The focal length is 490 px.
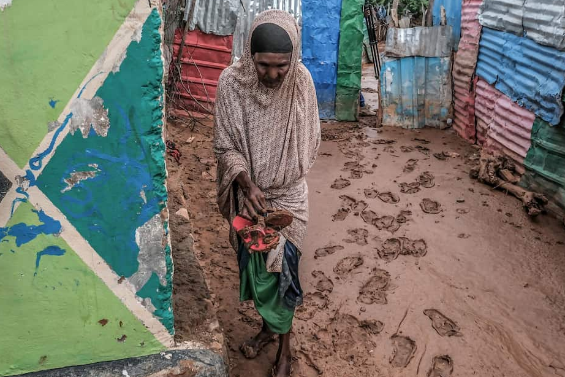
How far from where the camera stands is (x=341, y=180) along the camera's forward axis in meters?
5.51

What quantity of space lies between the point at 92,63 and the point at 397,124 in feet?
20.9

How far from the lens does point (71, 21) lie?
5.08 feet

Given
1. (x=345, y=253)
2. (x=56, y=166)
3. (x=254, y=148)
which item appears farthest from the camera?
(x=345, y=253)

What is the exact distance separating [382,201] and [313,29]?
3749 millimetres

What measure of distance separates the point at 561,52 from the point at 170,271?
398 centimetres

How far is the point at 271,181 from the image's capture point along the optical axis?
2.28 metres

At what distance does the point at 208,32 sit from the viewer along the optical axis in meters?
7.35

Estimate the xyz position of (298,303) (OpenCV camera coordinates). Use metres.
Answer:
(0.08, 0.55, 2.37)

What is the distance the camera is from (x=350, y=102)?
7998 mm

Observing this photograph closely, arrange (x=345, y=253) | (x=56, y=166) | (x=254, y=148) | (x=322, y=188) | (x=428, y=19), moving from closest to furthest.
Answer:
(x=56, y=166) → (x=254, y=148) → (x=345, y=253) → (x=322, y=188) → (x=428, y=19)

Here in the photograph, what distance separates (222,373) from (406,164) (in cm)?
438

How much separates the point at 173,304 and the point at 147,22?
133 cm

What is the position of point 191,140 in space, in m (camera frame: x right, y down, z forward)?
(-1.21, -0.64, 6.56)

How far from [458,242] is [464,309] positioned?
0.97 m

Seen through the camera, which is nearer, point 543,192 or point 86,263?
point 86,263

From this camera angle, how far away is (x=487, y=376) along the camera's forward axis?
8.67 ft

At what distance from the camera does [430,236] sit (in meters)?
4.20

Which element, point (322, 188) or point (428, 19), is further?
point (428, 19)

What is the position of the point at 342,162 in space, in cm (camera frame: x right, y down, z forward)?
(75, -33, 613)

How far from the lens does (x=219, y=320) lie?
293 centimetres

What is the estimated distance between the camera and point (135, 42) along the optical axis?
162cm

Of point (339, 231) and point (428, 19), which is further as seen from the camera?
point (428, 19)
